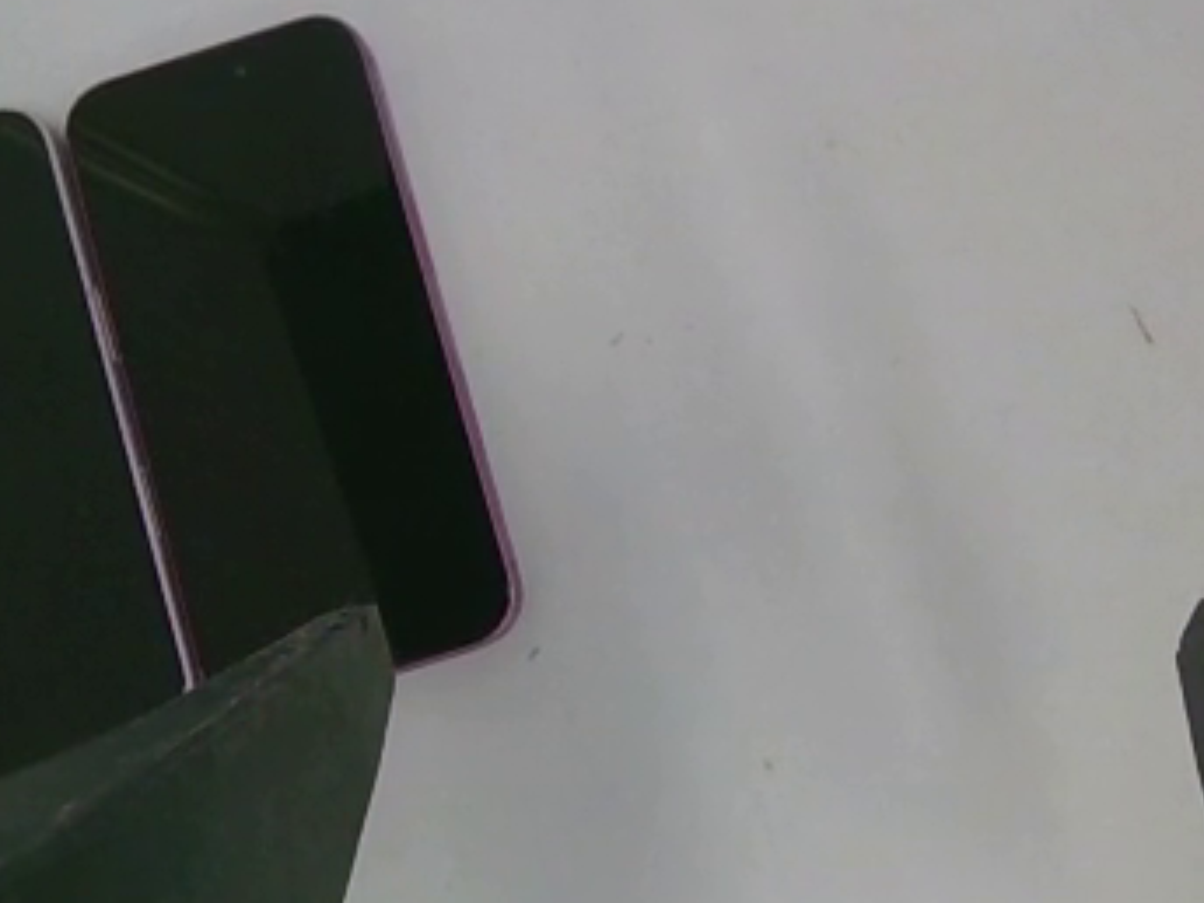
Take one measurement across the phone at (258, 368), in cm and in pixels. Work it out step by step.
Physical span: about 7.2 cm
Edges: (130, 403), (440, 319)
Apparent span = sqrt((440 - 130)^2 + (403 - 319)^2) = 321 px
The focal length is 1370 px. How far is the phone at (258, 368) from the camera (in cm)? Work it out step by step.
Depth = focal length * physical span / apparent span = 1370 * 7.2 / 321 = 30.7 cm
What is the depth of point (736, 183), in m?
0.315
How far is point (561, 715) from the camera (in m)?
0.298
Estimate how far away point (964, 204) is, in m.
0.314
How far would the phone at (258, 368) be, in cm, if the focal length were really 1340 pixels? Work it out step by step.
Depth = focal length * physical span / apparent span = 1340 * 7.2 / 321 = 30.1 cm
